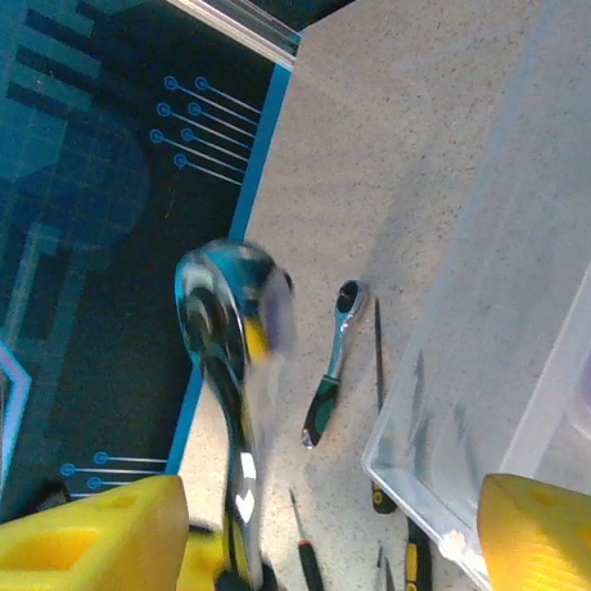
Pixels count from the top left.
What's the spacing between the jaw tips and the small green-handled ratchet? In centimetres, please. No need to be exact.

36 cm

